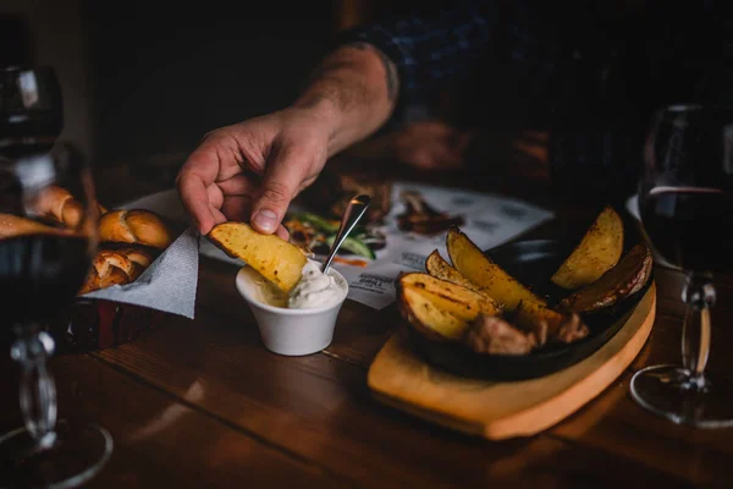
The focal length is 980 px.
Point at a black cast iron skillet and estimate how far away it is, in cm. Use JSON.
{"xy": [549, 356], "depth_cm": 61.9}
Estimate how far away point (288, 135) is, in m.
0.912
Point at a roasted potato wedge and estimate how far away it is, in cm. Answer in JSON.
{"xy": [450, 296], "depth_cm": 66.5}
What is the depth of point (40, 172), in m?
0.547
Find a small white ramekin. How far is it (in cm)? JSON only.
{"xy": [291, 320], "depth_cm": 68.4}
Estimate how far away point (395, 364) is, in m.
0.656
